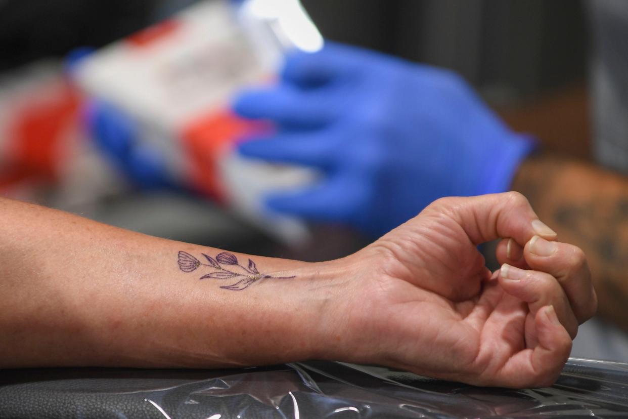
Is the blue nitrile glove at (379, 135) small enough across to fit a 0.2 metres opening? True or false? true
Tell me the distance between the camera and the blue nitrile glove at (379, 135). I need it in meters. Somewhere near 0.632 metres.
